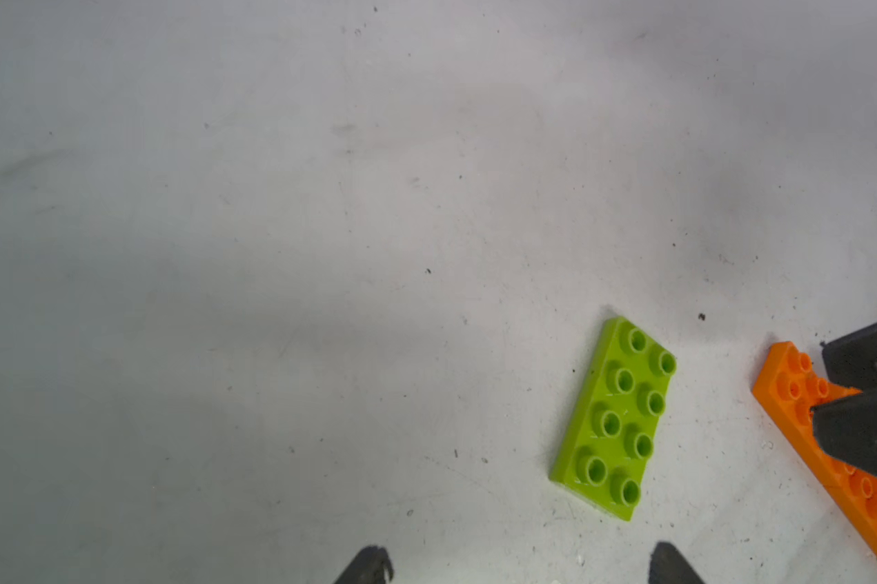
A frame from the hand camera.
> Whats the length of the lime-green studded plastic brick near [598, 468]
Give it in mm. Number only.
60
> What depth would a depth sensor at the camera report for the lime-green studded plastic brick near [598, 468] in mm? Number only.
158
